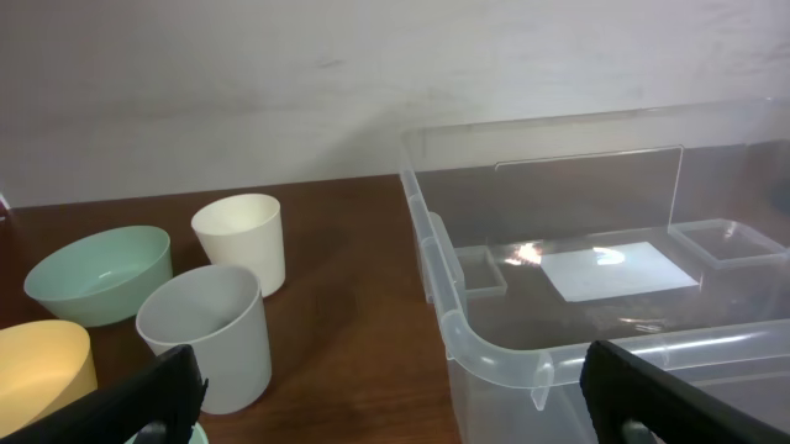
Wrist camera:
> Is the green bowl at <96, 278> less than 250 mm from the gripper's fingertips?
No.
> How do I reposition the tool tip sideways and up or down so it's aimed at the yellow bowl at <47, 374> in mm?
Move the gripper 270 mm left and 168 mm down.
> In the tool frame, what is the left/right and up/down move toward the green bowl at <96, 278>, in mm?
Aligning the claw with the green bowl at <96, 278> in the tool frame takes 314 mm left and 162 mm down.
